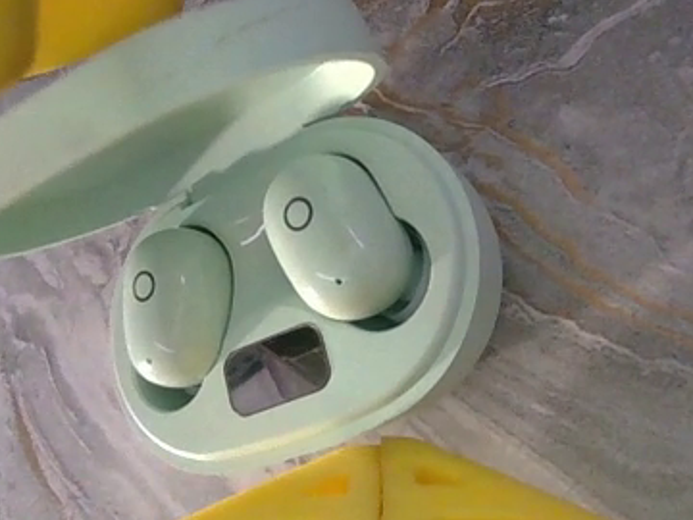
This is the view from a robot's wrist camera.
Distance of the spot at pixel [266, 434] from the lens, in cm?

9

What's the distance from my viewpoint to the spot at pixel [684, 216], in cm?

9

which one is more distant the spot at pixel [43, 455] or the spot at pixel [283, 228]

spot at pixel [43, 455]

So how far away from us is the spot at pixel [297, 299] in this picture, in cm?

9

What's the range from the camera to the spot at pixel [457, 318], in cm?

8

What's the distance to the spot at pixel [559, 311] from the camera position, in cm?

10

